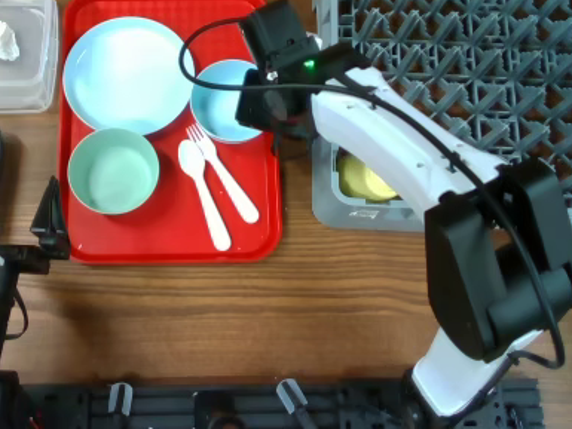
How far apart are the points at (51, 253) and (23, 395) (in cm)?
15.3
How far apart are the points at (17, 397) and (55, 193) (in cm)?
21.3
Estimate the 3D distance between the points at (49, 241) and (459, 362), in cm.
40.3
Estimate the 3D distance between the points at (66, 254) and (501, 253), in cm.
42.4
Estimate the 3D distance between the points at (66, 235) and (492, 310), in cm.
43.2
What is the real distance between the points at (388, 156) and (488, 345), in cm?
15.4
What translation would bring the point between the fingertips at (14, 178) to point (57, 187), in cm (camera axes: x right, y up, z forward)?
5.0, -0.9, -1.3
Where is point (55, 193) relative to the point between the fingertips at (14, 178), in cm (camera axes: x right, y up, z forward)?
5.0, -1.5, -2.1
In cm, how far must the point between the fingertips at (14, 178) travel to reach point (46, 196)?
5.9
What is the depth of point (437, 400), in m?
0.658
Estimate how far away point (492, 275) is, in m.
0.461
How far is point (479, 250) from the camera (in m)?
0.455
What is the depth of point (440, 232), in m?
0.452
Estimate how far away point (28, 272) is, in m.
0.727
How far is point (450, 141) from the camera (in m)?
0.514
